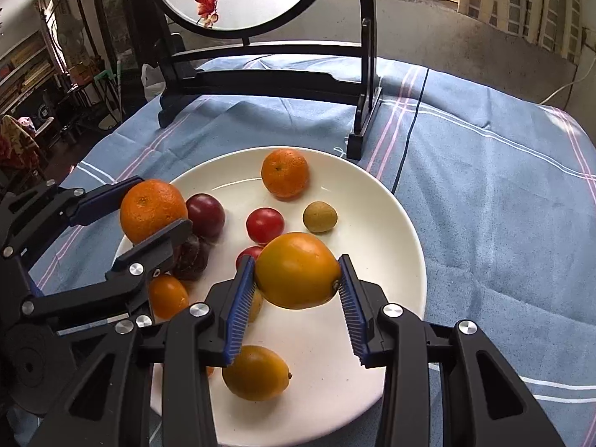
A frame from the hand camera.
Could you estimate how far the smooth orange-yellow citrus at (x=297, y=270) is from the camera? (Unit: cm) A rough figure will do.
Its depth is about 10 cm.

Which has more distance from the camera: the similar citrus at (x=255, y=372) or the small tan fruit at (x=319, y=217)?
The small tan fruit sits farther back.

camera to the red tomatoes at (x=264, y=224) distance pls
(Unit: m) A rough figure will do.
Close to 0.20 m.

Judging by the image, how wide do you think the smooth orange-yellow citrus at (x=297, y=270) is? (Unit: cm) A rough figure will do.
Around 4 cm, I'd say.

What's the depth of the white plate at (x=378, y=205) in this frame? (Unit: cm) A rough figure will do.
Roughly 20 cm.

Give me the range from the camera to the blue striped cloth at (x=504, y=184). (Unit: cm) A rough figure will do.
Around 23 cm.

